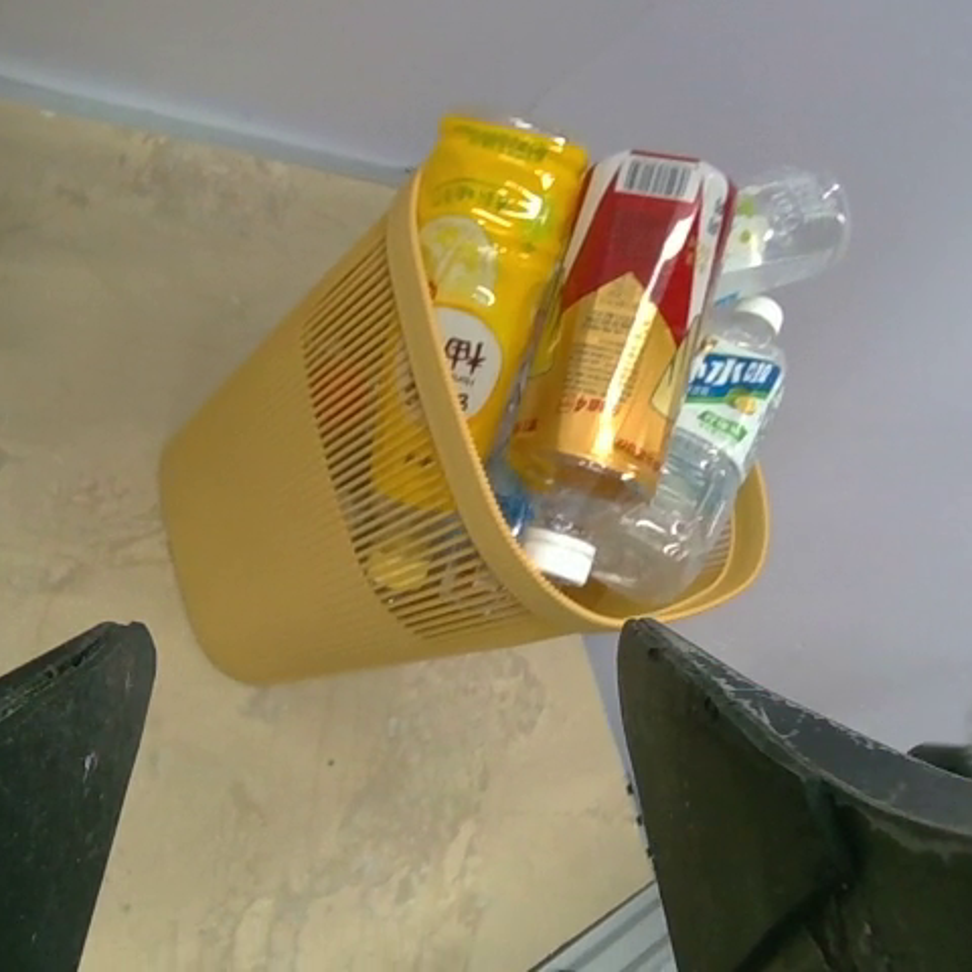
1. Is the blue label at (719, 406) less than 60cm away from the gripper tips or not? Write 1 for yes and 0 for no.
1
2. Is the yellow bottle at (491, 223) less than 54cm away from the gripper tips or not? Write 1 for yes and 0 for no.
1
